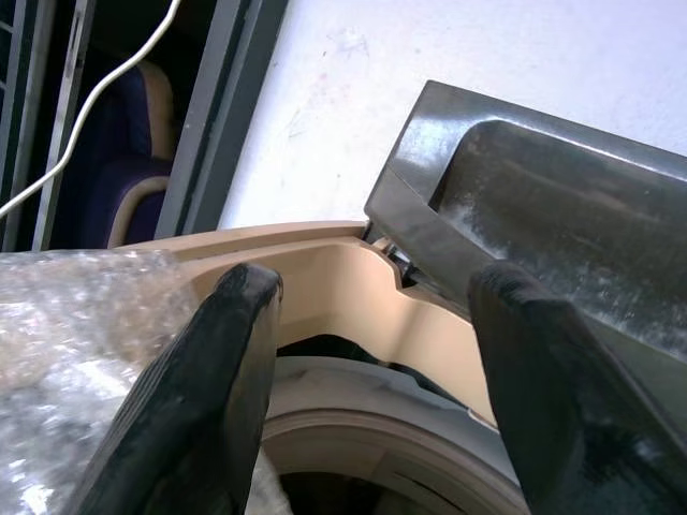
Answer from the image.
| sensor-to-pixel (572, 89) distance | 45.9 centimetres |
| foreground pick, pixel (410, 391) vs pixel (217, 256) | Pixel (217, 256) |
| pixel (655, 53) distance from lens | 42.4 centimetres |
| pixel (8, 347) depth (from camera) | 14.2 centimetres |
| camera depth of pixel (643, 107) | 42.4 centimetres |
